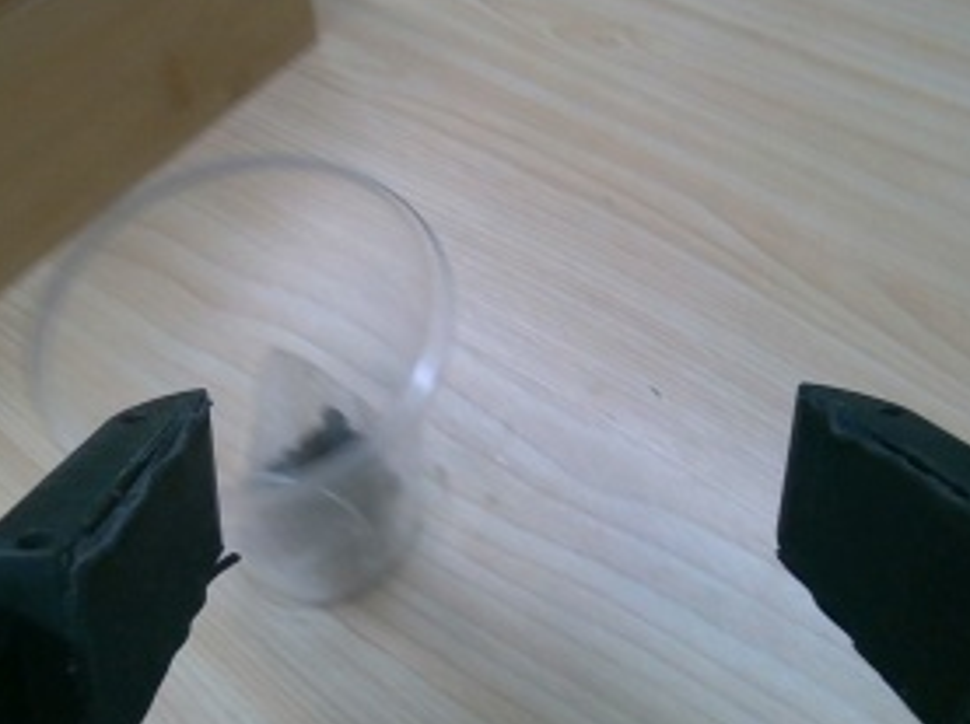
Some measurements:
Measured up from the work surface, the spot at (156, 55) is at 4 cm.
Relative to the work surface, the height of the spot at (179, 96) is 2 cm.
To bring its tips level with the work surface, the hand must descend 10 cm.
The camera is 19 cm above the work surface.
